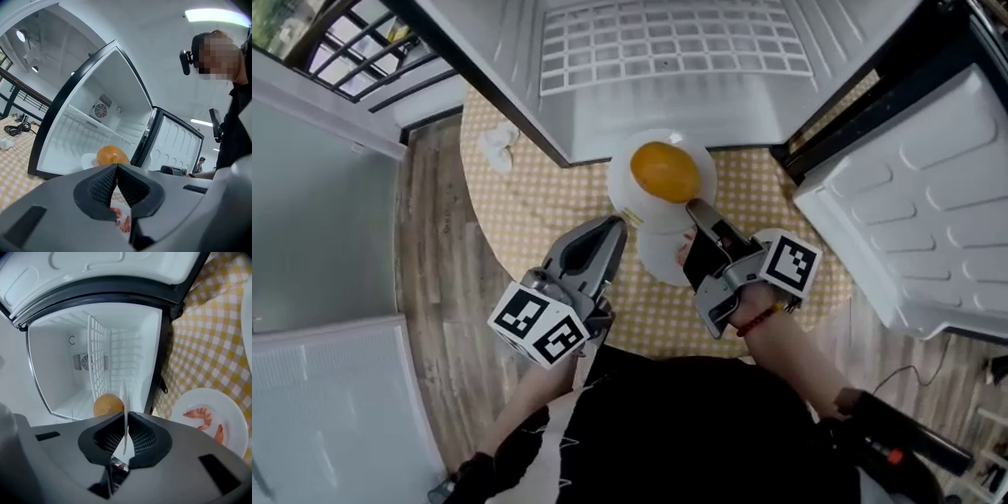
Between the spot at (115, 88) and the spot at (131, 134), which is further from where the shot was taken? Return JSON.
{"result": "spot at (131, 134)"}

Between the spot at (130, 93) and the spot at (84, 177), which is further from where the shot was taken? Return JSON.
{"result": "spot at (130, 93)"}

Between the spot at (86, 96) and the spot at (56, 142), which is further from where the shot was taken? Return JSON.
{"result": "spot at (86, 96)"}

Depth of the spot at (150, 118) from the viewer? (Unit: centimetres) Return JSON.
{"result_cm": 43.5}

